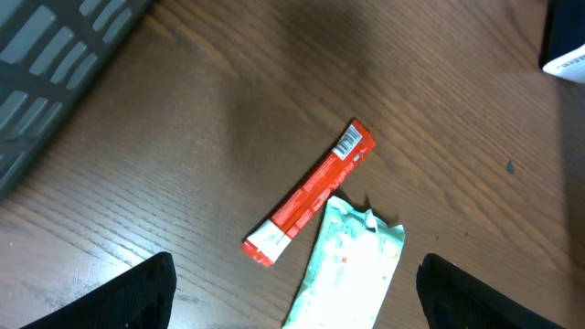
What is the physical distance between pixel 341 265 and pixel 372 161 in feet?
0.340

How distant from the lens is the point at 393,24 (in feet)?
0.970

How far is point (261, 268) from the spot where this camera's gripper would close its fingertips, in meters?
0.181

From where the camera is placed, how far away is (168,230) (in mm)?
243

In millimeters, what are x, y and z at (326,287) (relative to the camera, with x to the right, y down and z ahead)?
(27, 105, 255)

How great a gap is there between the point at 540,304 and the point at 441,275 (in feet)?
1.317

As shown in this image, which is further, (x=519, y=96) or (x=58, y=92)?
(x=519, y=96)

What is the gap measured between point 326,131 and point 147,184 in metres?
0.161

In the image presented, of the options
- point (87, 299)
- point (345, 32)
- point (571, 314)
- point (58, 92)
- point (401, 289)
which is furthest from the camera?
point (571, 314)

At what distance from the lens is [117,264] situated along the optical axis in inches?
9.19

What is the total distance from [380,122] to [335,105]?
0.166 ft

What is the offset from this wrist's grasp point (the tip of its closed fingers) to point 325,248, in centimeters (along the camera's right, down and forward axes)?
(2.8, 3.8, 16.2)

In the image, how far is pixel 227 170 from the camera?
0.255 meters

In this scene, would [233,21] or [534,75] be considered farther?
[534,75]

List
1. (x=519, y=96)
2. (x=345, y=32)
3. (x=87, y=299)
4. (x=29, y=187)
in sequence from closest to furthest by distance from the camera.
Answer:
1. (x=87, y=299)
2. (x=29, y=187)
3. (x=345, y=32)
4. (x=519, y=96)

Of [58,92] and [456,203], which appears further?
[456,203]

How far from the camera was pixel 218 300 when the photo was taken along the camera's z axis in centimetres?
25.5

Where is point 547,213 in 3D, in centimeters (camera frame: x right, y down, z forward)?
(30.6, 5.9, 35.7)

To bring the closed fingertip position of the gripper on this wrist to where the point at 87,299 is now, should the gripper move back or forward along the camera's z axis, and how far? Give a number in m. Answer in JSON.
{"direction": "back", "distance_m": 0.030}

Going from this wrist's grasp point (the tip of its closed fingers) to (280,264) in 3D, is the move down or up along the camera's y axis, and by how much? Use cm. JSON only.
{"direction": "down", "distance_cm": 5.6}

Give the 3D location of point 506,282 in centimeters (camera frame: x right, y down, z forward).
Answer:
(24.6, 13.7, 34.2)

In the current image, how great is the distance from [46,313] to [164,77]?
0.660 ft

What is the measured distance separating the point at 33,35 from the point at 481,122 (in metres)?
0.376

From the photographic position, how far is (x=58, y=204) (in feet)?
0.729

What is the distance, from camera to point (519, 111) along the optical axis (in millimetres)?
342

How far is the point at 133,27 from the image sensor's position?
0.768ft

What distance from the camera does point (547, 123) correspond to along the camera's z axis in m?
0.354
